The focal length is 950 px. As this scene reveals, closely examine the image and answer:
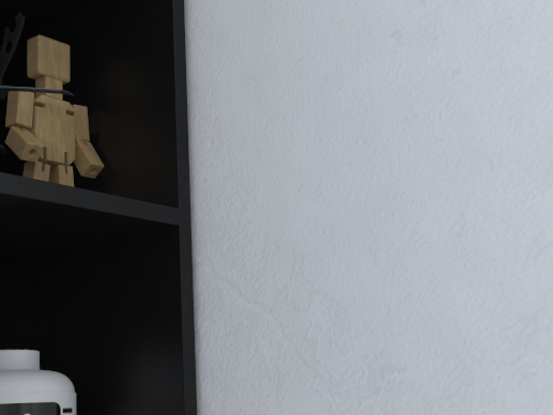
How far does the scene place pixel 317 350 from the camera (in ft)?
3.06

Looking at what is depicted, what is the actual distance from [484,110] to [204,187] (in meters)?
0.34

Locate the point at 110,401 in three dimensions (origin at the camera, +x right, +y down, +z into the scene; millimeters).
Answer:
(-187, 219, 1063)

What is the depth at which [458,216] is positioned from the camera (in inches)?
33.9

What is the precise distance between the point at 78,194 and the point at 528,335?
0.44 meters

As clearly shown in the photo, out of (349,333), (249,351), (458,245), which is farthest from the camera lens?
(249,351)

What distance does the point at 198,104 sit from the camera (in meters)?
1.08

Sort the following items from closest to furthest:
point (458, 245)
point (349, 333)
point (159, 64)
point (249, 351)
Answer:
point (458, 245) → point (349, 333) → point (249, 351) → point (159, 64)

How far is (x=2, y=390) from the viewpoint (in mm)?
942

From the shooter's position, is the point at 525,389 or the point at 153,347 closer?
the point at 525,389

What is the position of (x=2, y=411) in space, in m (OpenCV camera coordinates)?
(-0.27, 0.20, 0.94)

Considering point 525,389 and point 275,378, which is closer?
point 525,389

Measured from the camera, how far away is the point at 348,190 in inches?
36.9

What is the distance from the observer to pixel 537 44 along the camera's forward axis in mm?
838

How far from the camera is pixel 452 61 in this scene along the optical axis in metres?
0.89

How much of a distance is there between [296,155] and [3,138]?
1.55ft

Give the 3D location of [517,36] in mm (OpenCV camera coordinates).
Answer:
(214, -152, 851)

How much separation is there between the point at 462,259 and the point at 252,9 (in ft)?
1.26

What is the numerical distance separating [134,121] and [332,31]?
0.88ft

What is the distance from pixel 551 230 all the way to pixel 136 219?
0.42 metres

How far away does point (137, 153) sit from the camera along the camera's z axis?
1.09m

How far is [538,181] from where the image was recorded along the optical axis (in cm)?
82

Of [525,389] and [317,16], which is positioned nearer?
[525,389]
